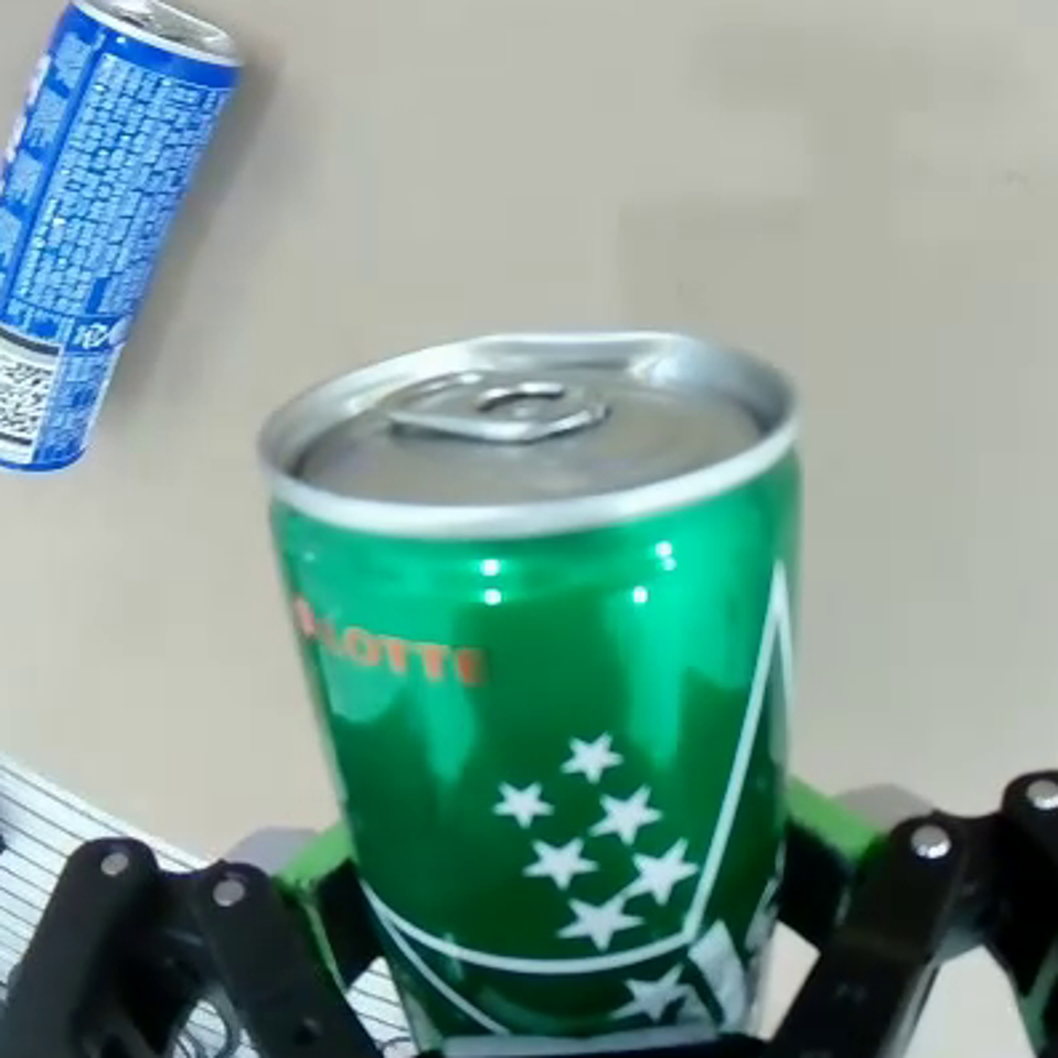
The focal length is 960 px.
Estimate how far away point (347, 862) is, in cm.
11.7
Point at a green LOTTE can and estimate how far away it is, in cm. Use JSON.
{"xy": [534, 531], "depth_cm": 8.2}
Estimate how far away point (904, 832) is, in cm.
10.6
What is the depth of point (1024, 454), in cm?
26.6
